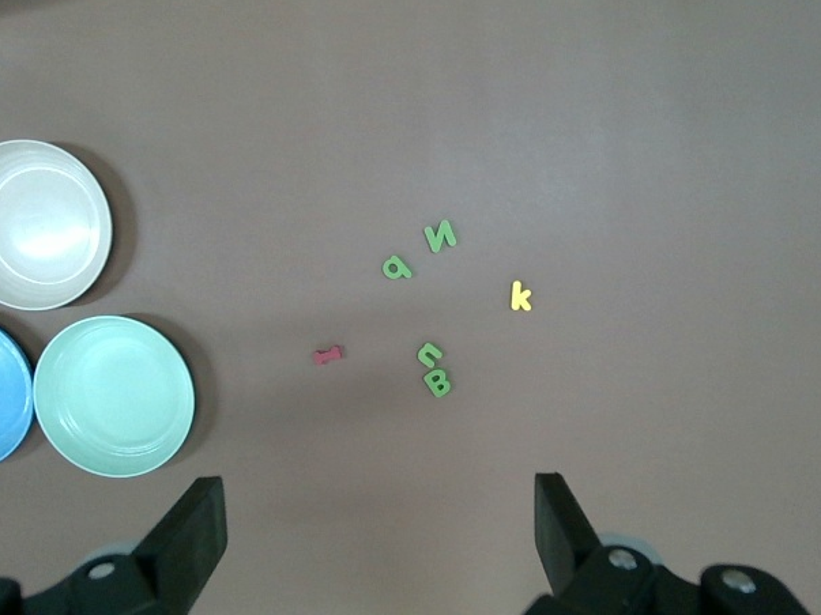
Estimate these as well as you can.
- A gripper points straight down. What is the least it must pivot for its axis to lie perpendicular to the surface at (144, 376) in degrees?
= 1
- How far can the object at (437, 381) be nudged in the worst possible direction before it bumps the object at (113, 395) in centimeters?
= 27.5
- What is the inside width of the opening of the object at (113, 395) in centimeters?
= 18.4
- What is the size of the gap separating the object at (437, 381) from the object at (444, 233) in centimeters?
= 13.7
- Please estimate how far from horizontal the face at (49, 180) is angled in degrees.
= 1
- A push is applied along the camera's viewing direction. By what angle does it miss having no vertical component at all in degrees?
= 82
